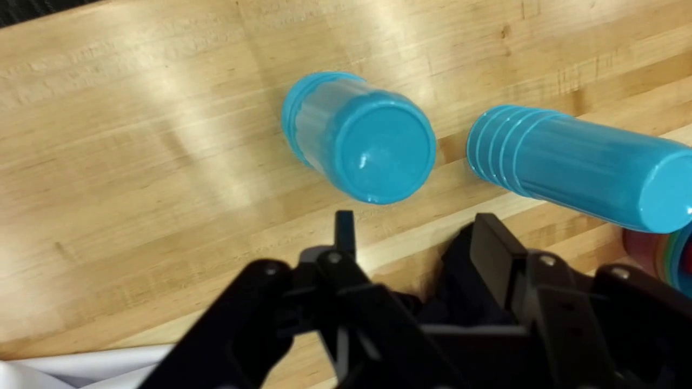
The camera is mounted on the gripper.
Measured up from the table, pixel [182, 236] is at 0 millimetres.
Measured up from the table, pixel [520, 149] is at 73 millimetres.
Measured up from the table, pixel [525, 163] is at 81 millimetres.
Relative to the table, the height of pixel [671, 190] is 170 millimetres.
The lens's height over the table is 338 millimetres.
